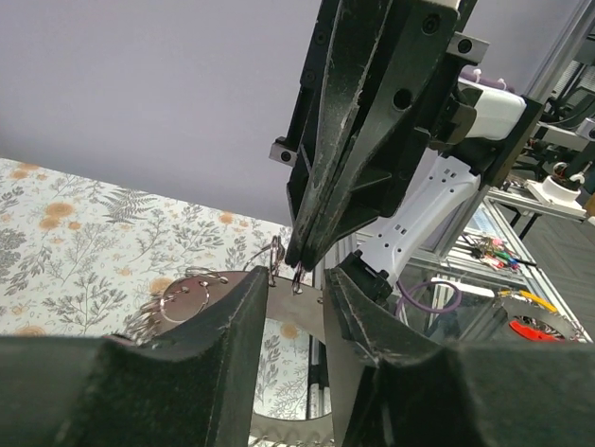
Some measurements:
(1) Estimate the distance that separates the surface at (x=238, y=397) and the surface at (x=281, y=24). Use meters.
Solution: 0.676 m
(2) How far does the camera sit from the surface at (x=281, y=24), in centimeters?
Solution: 63.6 cm
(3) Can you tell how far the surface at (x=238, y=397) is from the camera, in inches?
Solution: 3.0 in
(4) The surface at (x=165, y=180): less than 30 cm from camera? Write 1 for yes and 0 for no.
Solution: 0
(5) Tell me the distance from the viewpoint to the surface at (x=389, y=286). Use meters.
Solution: 0.496 m
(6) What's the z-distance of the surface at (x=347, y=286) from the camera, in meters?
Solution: 0.117 m
